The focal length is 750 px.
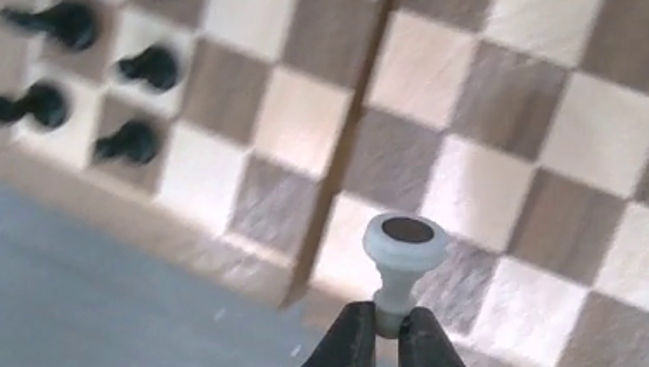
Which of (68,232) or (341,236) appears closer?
(341,236)

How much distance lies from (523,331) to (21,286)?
0.725 ft

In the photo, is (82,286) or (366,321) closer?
(366,321)

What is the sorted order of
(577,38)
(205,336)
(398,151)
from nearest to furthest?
(577,38), (398,151), (205,336)

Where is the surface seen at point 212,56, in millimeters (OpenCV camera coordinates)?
(-37, -42, 260)

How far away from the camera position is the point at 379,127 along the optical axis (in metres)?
0.242

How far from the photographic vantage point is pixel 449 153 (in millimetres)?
235

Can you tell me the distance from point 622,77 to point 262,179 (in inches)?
4.78

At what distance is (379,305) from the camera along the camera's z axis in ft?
0.452

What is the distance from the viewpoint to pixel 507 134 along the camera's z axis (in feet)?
0.749

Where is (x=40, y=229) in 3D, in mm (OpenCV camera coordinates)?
(-119, 20, 330)

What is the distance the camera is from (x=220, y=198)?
0.267m

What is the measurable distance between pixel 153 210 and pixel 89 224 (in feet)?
0.182

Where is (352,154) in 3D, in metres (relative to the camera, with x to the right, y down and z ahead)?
(0.010, -0.009, 0.246)

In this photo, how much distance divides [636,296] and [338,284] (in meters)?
0.097

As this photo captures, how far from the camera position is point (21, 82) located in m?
0.290

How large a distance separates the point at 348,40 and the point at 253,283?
0.091 metres

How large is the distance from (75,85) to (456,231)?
147 mm

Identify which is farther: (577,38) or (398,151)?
(398,151)

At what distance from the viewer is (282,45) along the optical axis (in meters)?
0.250

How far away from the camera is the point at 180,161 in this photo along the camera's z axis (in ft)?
0.889

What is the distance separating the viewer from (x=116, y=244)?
0.318m

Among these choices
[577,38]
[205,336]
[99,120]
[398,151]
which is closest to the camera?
[577,38]
